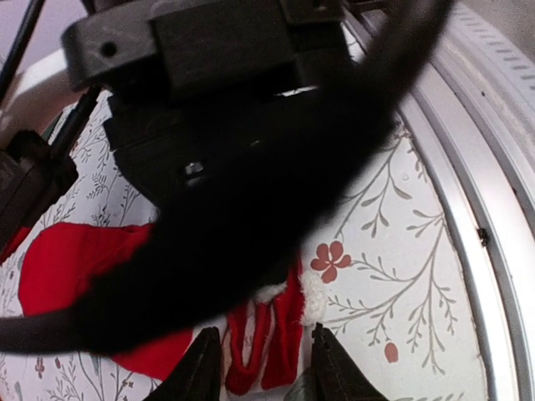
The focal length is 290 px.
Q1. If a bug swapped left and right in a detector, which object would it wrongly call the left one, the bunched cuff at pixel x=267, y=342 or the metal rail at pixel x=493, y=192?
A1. the metal rail

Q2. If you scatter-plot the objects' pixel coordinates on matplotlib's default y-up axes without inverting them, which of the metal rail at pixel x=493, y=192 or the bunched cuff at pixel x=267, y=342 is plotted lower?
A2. the metal rail

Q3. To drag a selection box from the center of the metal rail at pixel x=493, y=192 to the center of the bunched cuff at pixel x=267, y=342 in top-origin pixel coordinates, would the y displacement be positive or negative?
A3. positive

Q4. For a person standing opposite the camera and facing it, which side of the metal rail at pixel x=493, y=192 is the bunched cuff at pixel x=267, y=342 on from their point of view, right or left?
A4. right

